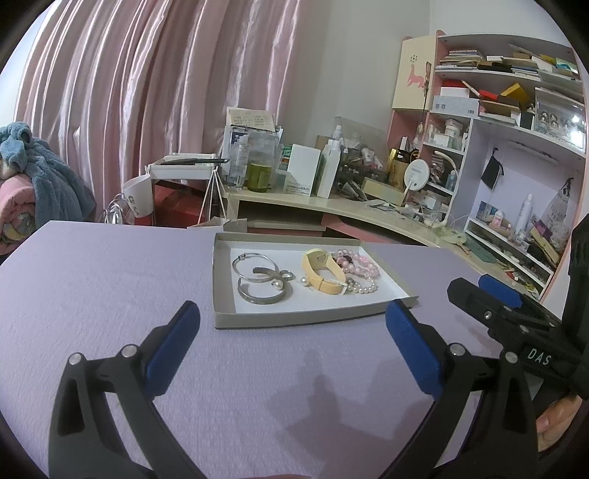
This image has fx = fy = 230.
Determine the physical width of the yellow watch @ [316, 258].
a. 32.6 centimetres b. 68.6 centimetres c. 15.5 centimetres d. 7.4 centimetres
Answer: d
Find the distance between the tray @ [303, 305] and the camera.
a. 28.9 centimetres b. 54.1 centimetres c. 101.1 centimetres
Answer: a
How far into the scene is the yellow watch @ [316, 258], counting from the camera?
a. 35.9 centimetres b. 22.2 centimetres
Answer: a
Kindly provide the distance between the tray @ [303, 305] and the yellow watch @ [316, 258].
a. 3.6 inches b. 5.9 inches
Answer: a
